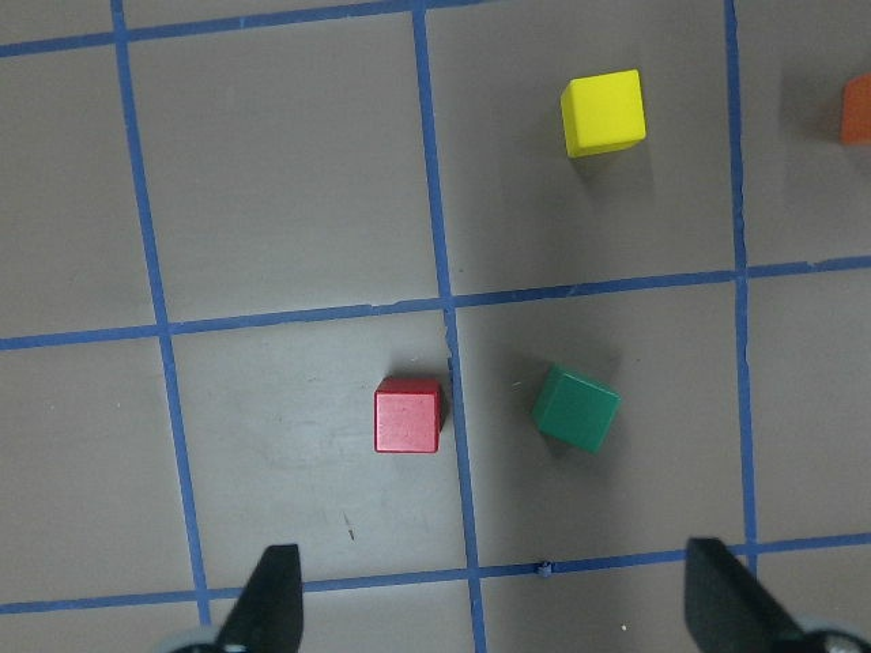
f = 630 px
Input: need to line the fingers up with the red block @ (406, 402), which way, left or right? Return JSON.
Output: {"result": "left"}
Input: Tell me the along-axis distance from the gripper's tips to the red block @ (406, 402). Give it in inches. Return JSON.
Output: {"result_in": 12.5}
